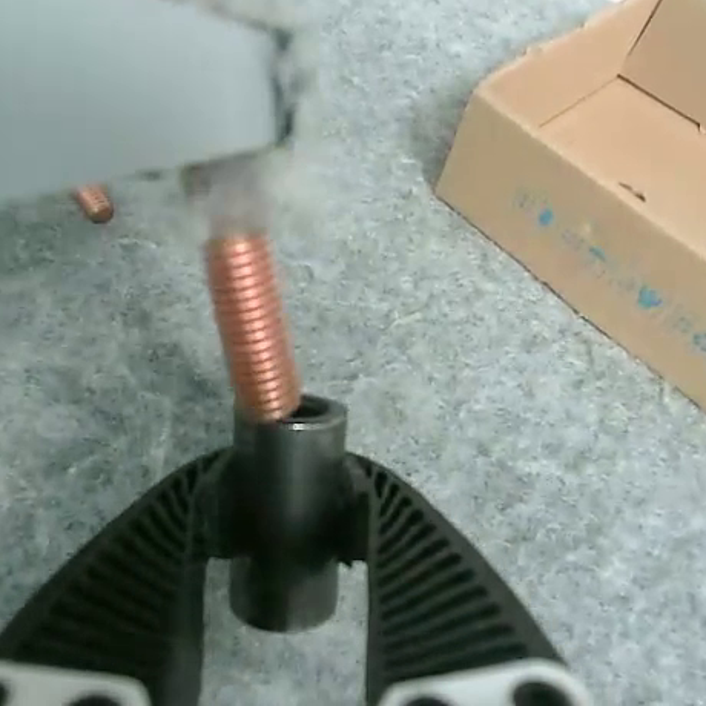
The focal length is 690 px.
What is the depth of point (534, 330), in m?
0.251
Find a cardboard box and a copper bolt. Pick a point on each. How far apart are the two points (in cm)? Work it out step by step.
Cardboard box: pixel (625, 154), depth ≈ 32.0 cm
Copper bolt: pixel (243, 287), depth ≈ 10.6 cm
Offset in the image plane ≈ 16.9 cm
Depth offset = 32.0 − 10.6 = 21.4 cm
Distance = √(offset in the image plane² + depth offset²) = √(16.9² + 21.4²) = 27.3 cm
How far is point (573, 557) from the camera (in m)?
0.204
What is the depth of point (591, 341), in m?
0.253
